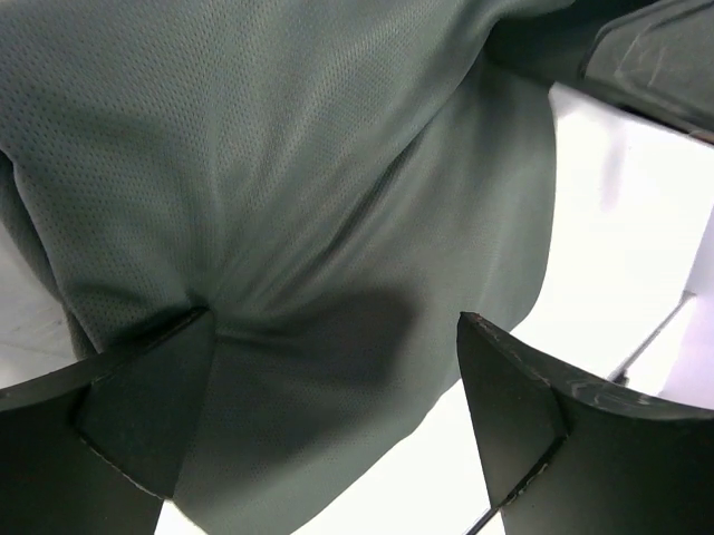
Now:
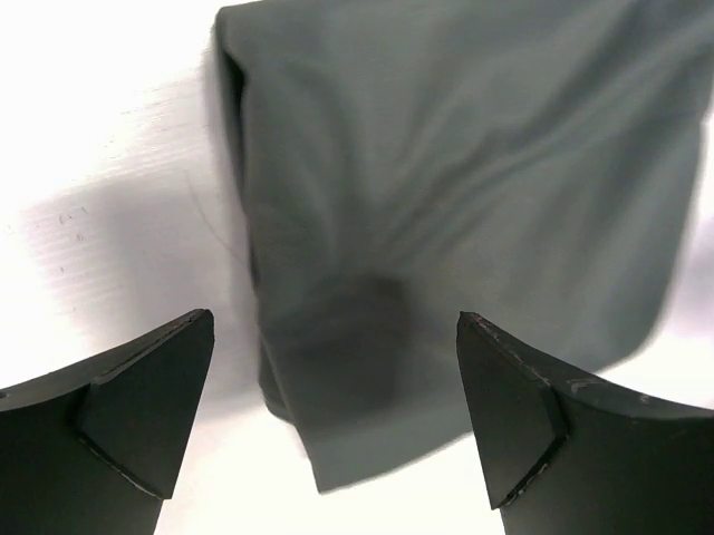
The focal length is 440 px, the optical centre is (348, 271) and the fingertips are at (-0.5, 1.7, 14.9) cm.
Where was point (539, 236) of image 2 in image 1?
[418, 227]
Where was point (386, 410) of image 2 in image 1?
[288, 458]
